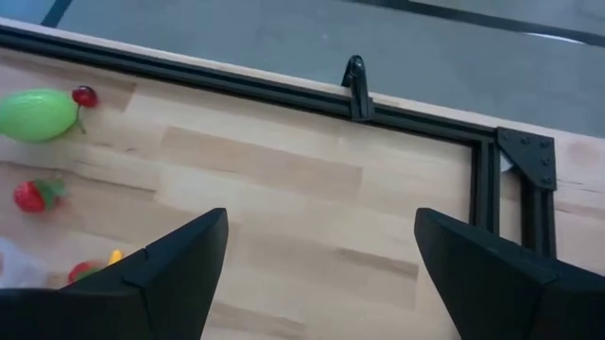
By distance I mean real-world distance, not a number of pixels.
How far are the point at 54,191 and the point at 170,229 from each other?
0.121 m

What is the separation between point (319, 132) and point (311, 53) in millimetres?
1200

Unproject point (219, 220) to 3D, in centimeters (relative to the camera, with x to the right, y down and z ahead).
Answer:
(-2.5, 1.6, 9.5)

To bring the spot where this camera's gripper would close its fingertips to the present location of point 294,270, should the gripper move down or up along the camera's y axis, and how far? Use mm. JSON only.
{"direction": "down", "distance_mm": 81}

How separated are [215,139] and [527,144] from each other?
13.32 inches

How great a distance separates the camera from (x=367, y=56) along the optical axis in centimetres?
145.5

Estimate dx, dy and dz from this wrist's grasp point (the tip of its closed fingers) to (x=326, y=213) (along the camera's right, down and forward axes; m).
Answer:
(0.015, 0.028, 0.211)

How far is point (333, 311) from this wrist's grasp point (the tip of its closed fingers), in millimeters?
217

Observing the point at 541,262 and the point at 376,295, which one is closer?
the point at 541,262

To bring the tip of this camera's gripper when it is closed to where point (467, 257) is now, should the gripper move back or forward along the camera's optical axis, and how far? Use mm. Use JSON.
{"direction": "back", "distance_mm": 29}

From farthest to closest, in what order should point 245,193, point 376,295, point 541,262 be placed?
point 245,193 → point 376,295 → point 541,262

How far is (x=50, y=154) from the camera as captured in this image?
33.3cm

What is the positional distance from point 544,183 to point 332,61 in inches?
48.65

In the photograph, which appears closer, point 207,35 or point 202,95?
point 202,95

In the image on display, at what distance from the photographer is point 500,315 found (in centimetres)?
7.0

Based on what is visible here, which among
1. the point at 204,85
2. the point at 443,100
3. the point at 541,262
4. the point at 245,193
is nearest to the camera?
the point at 541,262

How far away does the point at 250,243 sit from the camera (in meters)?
0.308

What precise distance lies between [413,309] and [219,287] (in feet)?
0.613

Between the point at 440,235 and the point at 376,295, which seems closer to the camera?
the point at 440,235

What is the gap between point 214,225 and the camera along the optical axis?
0.091 meters

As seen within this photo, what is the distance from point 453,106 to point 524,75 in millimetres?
428

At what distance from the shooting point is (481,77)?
1448mm

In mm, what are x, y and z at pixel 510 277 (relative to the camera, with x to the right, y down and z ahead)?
(46, 24, 67)

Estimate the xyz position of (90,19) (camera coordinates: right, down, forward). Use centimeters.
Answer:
(-100.8, -71.5, 145.3)

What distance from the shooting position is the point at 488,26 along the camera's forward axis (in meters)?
1.553

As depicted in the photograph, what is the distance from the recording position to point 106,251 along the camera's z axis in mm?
302

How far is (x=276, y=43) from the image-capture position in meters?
1.448
